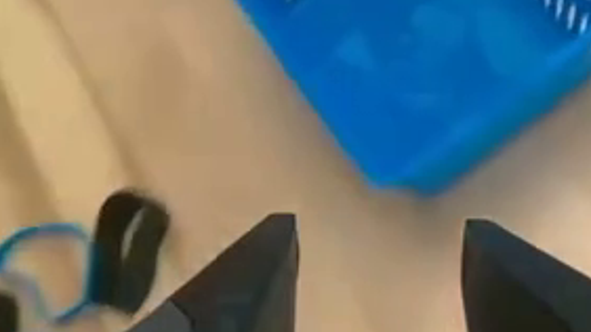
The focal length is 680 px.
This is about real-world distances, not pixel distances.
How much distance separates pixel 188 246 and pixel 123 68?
11.7cm

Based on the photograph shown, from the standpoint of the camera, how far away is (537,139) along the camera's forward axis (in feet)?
0.875

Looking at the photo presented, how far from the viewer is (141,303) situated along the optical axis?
306mm

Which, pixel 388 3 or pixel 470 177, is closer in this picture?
pixel 470 177

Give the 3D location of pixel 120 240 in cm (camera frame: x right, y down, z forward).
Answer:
(-7.6, 3.2, 30.5)

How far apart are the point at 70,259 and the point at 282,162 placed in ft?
0.375

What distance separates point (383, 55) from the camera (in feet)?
1.007

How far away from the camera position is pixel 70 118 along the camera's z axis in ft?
1.213

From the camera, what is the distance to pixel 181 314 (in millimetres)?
72

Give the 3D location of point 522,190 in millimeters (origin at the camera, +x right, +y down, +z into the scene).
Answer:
(88, 9, 261)

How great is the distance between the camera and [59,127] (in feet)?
1.215

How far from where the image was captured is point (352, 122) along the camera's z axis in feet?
0.984

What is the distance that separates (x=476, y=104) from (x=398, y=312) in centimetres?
9.1

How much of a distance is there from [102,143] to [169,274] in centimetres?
8.7

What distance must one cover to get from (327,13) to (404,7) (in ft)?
0.126

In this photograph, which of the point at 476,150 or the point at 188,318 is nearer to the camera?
the point at 188,318

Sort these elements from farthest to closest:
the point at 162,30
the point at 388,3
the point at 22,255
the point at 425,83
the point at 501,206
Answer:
the point at 162,30 → the point at 22,255 → the point at 388,3 → the point at 425,83 → the point at 501,206

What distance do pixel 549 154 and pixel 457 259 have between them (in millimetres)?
55

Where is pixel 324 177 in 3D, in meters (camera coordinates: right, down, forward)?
(0.013, 0.005, 0.297)

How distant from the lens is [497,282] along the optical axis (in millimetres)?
88

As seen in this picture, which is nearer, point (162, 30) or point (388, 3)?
point (388, 3)

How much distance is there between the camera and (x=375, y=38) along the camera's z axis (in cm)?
31.2

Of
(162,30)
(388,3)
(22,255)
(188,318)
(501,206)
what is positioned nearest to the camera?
(188,318)
